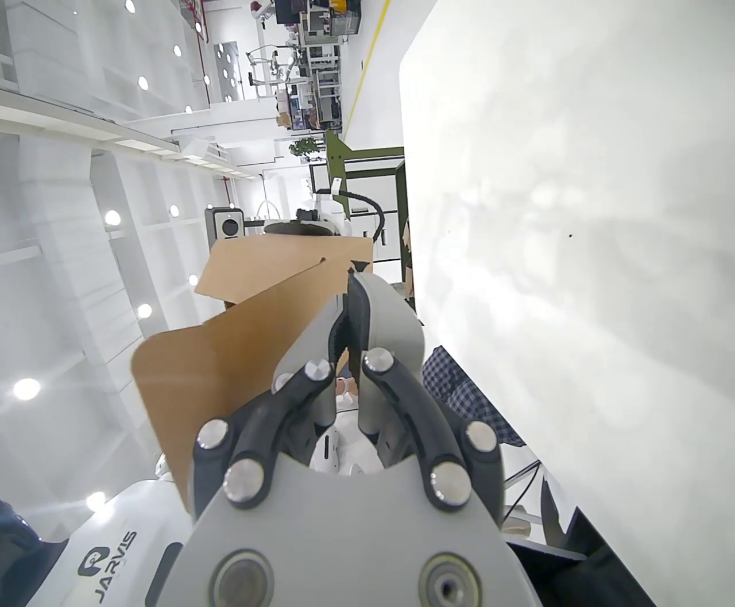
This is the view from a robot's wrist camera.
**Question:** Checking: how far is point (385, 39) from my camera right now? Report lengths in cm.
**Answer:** approx. 181.6 cm

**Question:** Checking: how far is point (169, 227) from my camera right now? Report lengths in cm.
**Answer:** approx. 451.1 cm

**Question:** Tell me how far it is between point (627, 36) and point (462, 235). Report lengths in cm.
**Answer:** approx. 28.2 cm

